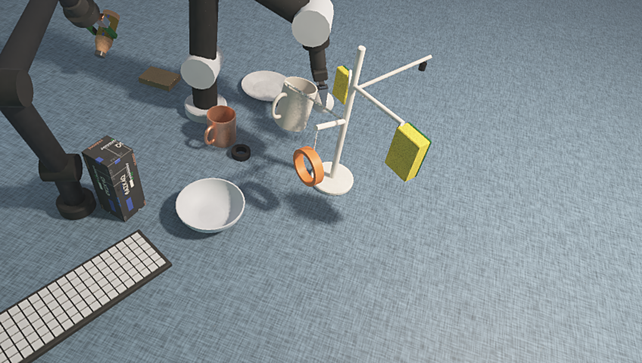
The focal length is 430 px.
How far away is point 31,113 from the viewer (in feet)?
2.53

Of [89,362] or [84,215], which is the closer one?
[89,362]

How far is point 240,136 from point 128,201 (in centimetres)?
40.2

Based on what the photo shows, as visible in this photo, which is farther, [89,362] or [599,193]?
[599,193]

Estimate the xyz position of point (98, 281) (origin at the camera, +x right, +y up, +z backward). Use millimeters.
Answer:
(-473, -214, -924)

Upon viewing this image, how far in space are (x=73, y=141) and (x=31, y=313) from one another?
525 mm

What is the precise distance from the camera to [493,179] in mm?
1341

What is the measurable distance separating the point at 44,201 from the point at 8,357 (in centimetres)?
39.2

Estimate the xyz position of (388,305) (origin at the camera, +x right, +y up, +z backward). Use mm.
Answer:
(154, -285, -999)

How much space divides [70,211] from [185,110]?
461mm

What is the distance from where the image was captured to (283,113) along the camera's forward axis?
1115 millimetres

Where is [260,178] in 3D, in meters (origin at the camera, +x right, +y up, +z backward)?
(-0.170, 0.007, -1.210)

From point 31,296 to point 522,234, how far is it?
1.20 meters

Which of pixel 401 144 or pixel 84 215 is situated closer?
pixel 401 144

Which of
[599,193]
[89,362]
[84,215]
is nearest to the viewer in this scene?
[89,362]

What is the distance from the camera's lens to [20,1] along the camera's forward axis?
65.15 inches

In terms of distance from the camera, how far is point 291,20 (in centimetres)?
108.4

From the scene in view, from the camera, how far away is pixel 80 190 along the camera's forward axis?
1.01m

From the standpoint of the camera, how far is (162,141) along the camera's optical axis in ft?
4.12

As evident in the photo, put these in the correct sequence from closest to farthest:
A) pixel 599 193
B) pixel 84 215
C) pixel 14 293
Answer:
1. pixel 14 293
2. pixel 84 215
3. pixel 599 193

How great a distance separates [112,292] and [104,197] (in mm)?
235

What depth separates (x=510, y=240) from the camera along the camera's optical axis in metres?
1.18

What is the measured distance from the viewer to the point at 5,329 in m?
0.84
